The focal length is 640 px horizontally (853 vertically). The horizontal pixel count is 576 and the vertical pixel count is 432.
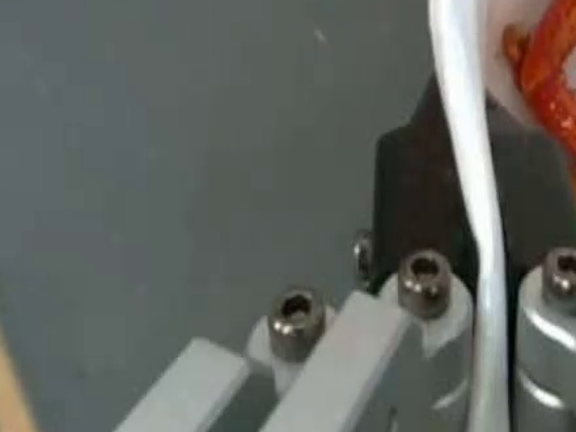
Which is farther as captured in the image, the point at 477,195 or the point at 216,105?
the point at 216,105

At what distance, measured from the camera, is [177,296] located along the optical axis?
17.4cm

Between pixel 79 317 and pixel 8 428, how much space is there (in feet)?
0.077

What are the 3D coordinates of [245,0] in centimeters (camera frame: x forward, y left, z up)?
(19.1, 1.2, 4.8)

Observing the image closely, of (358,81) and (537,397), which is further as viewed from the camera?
(358,81)

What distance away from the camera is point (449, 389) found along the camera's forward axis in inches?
3.59

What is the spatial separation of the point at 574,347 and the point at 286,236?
101 mm

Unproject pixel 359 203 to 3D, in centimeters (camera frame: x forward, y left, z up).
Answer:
(17.6, -2.0, 0.3)

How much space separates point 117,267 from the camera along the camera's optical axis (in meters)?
0.176

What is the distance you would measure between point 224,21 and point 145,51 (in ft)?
0.075

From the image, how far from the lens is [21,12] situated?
0.193 meters

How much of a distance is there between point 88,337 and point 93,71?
0.055 meters

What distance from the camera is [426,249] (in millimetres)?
100

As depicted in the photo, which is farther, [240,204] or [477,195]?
[240,204]

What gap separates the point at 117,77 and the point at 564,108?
0.128 m

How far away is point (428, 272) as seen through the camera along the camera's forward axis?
0.310ft

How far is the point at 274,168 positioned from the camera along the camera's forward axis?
0.180m

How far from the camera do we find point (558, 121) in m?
0.175

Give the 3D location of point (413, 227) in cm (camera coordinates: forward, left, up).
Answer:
(10.3, -2.0, -0.1)

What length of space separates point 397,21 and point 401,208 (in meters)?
0.093

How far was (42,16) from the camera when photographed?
0.632 ft
